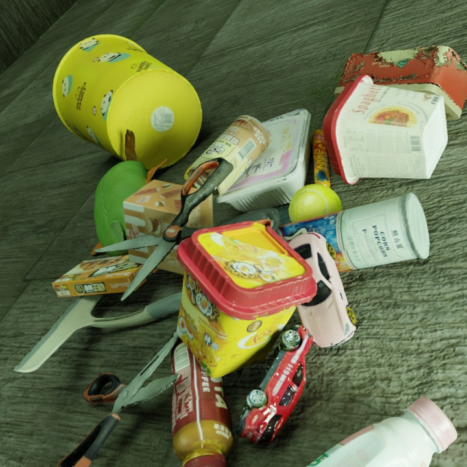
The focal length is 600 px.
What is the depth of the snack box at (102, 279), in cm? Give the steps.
Edge pixels: (52, 283), (138, 271)
Actual span: about 12.4 cm
Span in pixels = sqrt((138 - 52)^2 + (283 - 271)^2) = 87 px
Depth = focal length * actual span / span in pixels = 600 * 12.4 / 87 = 85.5 cm
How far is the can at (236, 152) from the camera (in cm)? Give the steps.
Edge pixels: (248, 115), (187, 178)
Actual span: about 12.1 cm
Span in pixels = sqrt((248 - 187)^2 + (178 - 115)^2) = 88 px
Depth = focal length * actual span / span in pixels = 600 * 12.1 / 88 = 82.5 cm
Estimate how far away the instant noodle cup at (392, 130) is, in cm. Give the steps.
Edge pixels: (323, 129), (447, 129)
Actual span: about 15.6 cm
Span in pixels = 447 - 323 = 124 px
Depth = focal length * actual span / span in pixels = 600 * 15.6 / 124 = 75.5 cm
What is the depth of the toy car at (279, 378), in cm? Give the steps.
Edge pixels: (308, 331), (249, 440)
Actual span: about 11.8 cm
Span in pixels = sqrt((308 - 249)^2 + (440 - 331)^2) = 124 px
Depth = focal length * actual span / span in pixels = 600 * 11.8 / 124 = 57.1 cm
